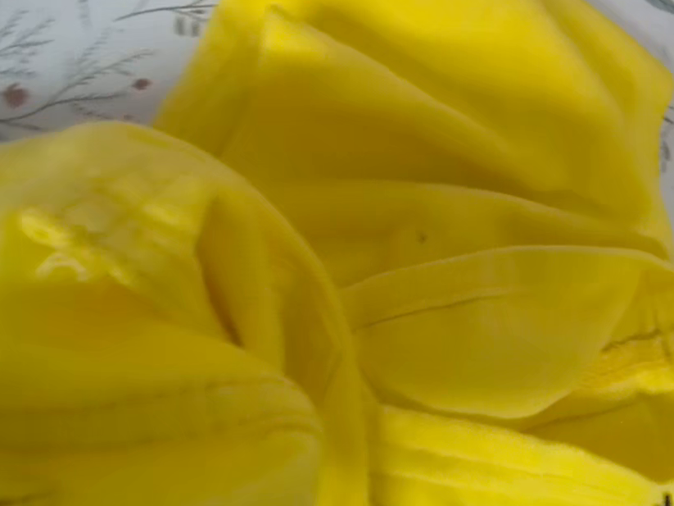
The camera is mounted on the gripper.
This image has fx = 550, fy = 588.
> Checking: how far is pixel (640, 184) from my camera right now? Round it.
0.20 m
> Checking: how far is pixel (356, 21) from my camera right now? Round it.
0.24 m
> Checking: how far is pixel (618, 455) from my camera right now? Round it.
0.19 m
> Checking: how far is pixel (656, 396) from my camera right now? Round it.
0.19 m
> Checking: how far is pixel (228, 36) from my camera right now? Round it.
0.27 m
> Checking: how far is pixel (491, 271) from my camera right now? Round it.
0.19 m
